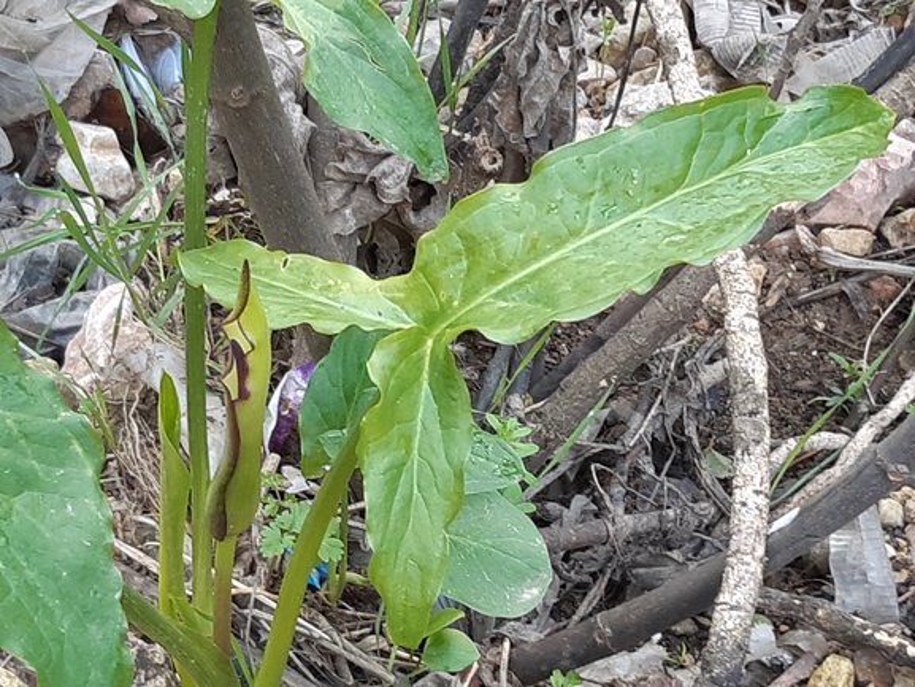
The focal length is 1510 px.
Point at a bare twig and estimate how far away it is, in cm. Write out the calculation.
Position in the image: (744, 476)
Edges: (735, 683), (741, 254)
Size in the image = sqrt((741 - 735)**2 + (683 - 254)**2) = 429 px
Actual size ~ 19.6 cm
Distance = focal length * actual size / size in the image = 1510 * 19.6 / 429 = 69.0 cm
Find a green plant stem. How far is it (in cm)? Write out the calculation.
Position in the image: (305, 565)
Edges: (260, 686), (352, 432)
Size in the image = sqrt((352 - 260)**2 + (686 - 432)**2) = 270 px
Actual size ~ 10.2 cm
Distance = focal length * actual size / size in the image = 1510 * 10.2 / 270 = 57.0 cm
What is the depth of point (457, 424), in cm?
47.6
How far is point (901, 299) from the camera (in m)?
0.994
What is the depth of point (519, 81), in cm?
80.4
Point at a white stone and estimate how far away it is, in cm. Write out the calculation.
Position in the image: (99, 162)
Edges: (70, 122), (126, 199)
Size in the image = sqrt((126 - 70)**2 + (199 - 122)**2) = 95 px
Actual size ~ 6.3 cm
Distance = focal length * actual size / size in the image = 1510 * 6.3 / 95 = 100.1 cm
